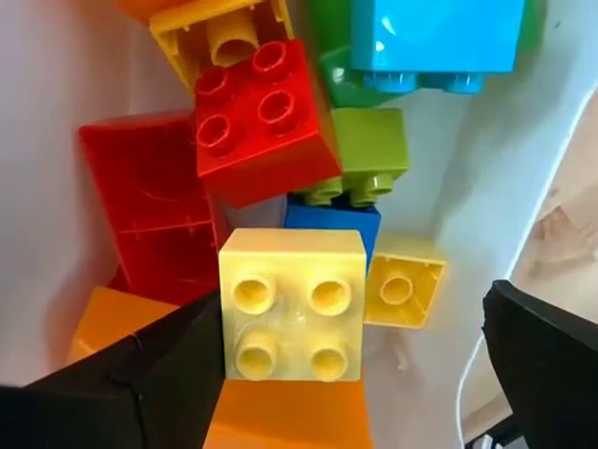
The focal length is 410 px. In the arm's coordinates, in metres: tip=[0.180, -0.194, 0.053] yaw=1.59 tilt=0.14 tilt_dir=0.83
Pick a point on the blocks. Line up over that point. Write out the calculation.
Blocks: pixel (292, 306)
Where the gripper would land: (357, 298)
Offset right in the picture: about -0.018 m
Offset up in the picture: about 0.012 m
Picture right, in the arm's axes = (cos(yaw), sin(yaw)) = (cos(1.59), sin(1.59)) = (-0.019, 1.000)
Picture up, in the arm's axes = (-sin(yaw), cos(yaw)) = (-1.000, -0.019)
Move = offset right * picture right + offset up * picture up = -0.018 * (-0.019, 1.000) + 0.012 * (-1.000, -0.019) = (-0.012, -0.018) m
Target = tip + move = (0.180, -0.194) + (-0.012, -0.018) = (0.168, -0.212) m
Length of the move = sqrt((-0.012)^2 + (-0.018)^2) = 0.022 m
Lined up to begin with (within 0.02 m)? 0.022 >= 0.02, so no
